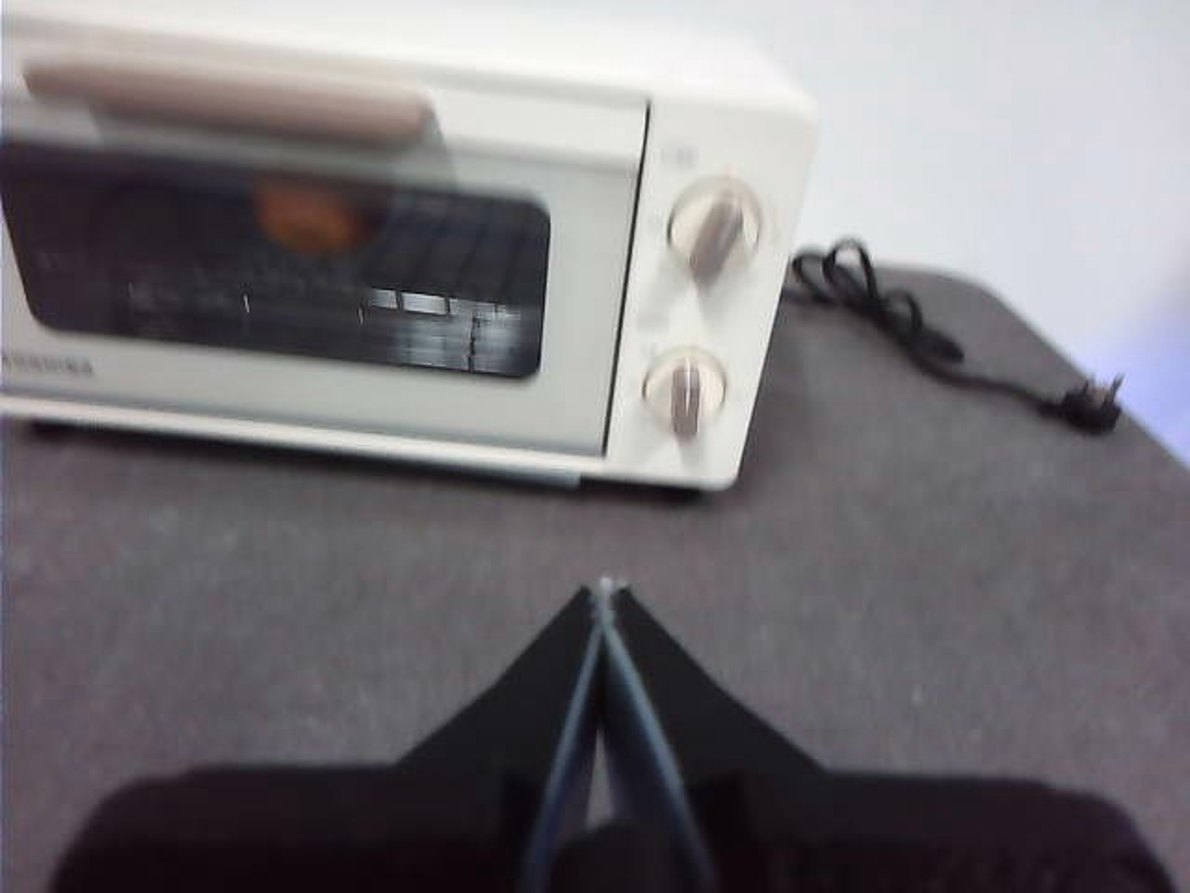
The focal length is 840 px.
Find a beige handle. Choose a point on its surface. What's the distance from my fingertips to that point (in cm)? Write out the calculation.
Where the fingertips would meet: pixel (609, 605), depth ≈ 13.4 cm
Beige handle: pixel (212, 101), depth ≈ 28.8 cm
Ahead = object depth - fingertip depth = 28.8 - 13.4 = 15.4 cm
Right of the fingertips ≈ -13.6 cm
Down from the fingertips ≈ -14.3 cm
Distance = √(ahead² + right² + down²) = √(15.4² + (-13.6)² + (-14.3)²) = 25.0 cm
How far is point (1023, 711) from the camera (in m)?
0.343
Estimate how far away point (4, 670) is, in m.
0.296
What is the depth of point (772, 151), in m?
0.319
